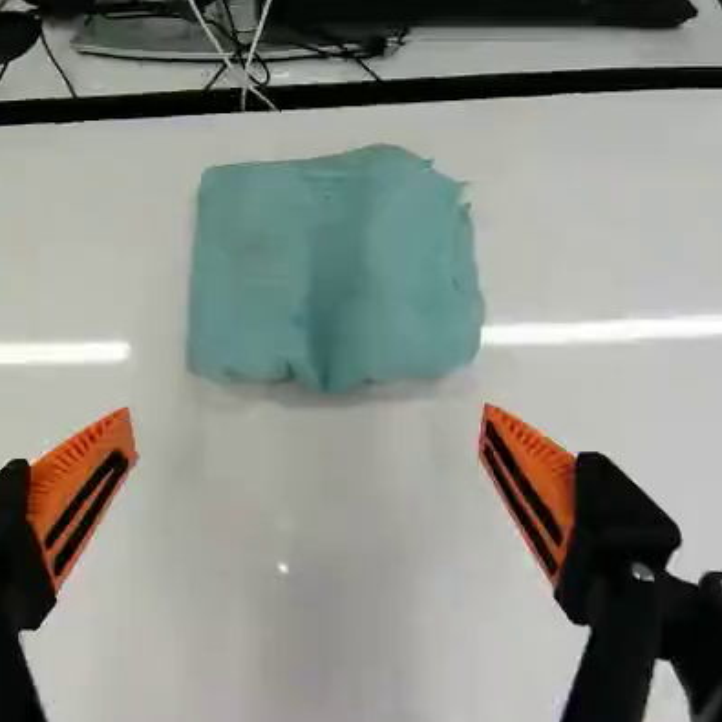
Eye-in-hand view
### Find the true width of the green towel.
approx. 0.210 meters

